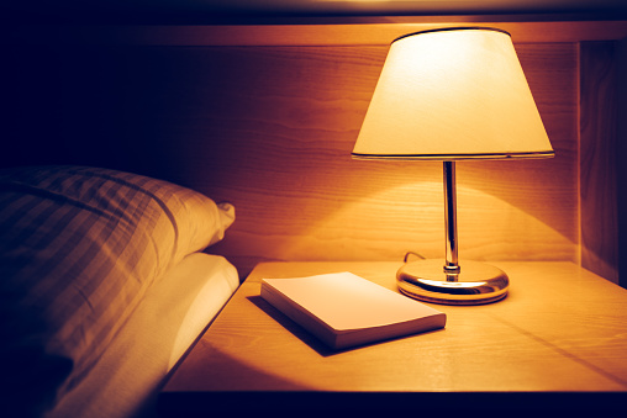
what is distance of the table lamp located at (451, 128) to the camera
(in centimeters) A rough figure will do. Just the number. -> 68
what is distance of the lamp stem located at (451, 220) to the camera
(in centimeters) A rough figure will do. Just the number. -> 82
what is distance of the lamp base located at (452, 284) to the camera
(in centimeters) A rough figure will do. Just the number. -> 76
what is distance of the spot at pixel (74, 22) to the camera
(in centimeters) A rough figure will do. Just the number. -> 101
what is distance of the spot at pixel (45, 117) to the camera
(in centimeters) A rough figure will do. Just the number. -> 100
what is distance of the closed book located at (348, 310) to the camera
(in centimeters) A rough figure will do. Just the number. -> 68
